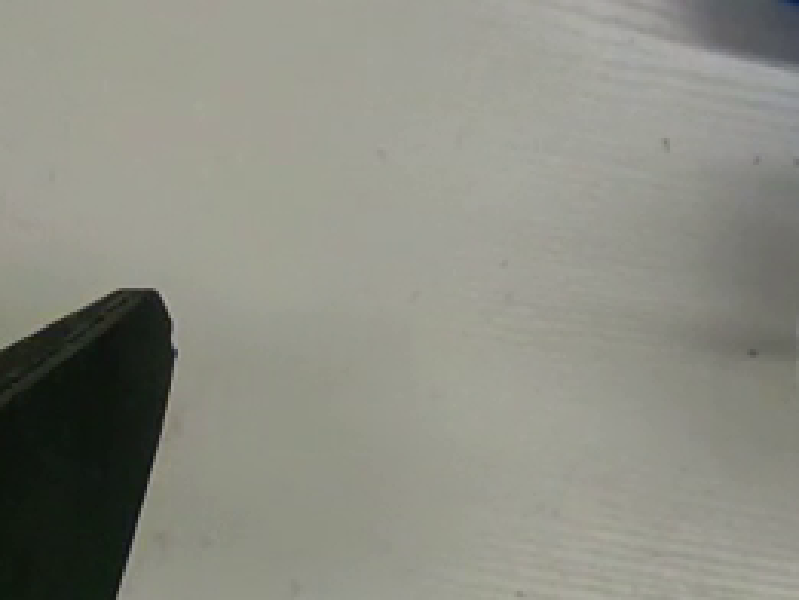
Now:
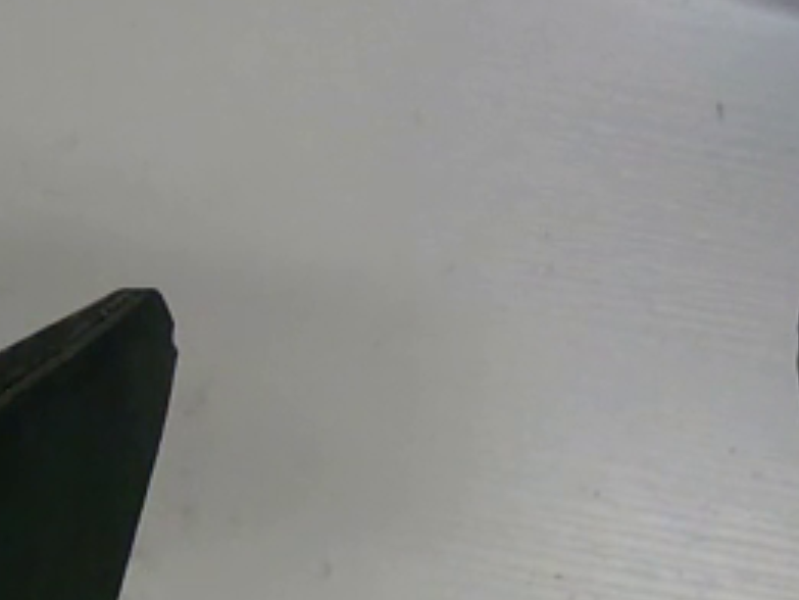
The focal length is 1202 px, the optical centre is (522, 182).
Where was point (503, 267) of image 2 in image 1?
[464, 295]
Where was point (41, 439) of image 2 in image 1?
on the gripper
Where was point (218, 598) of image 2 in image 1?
out of view
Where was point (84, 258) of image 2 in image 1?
[59, 291]
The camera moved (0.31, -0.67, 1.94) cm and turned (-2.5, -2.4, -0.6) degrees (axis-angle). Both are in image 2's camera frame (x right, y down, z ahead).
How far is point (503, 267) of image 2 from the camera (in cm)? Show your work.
In image 1: (464, 295)
Lens distortion: small
With the camera's turn undone = (464, 295) rotated by (2.5, 2.4, 0.6) degrees = (514, 242)
Parallax in y = 242 - 267 = -25 px
Pixels from centre = 242 - 182 = 60 px
Depth = (focal length * move down - pixels from centre * move ahead) / parallax = (1202 * (-0.67) - 60 * 1.94) / (-25) = (-805.34 - 116.4) / (-25) = -921.74 / (-25) = 36.9 cm
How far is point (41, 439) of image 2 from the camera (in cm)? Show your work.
In image 1: it moves with the camera, so can't triangulate
Estimated depth ~ 11.1 cm
